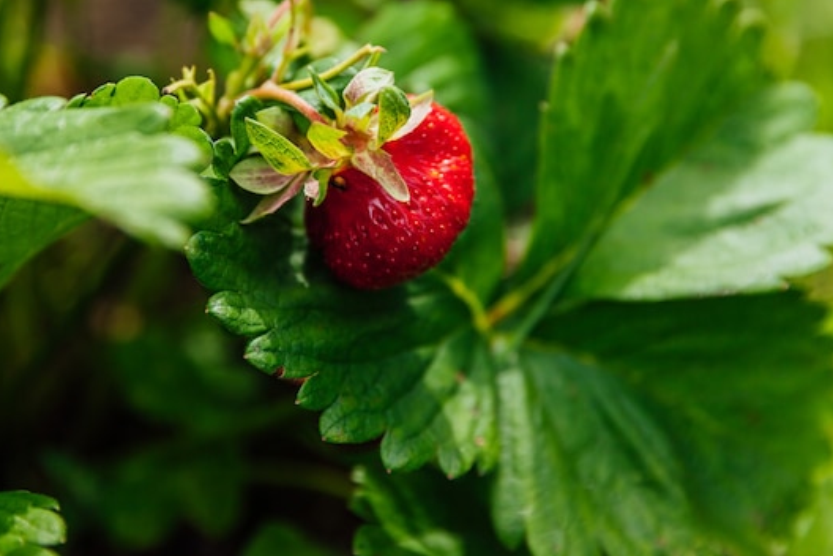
Prompt: When you look at this picture and think about how far things are from the camera, which would you say is nearer, the small green leaflet at (x=276, y=149) or the green leaf at (x=638, y=100)?
Response: The small green leaflet

Prompt: What would you say the width of the strawberry at (x=362, y=174) is?
Response: 2.5 cm

Prompt: What does the small green leaflet at (x=276, y=149) measure across?
Response: 0.4 cm

Prompt: How long is the strawberry calyx at (x=322, y=136)?
Response: 2.9 cm

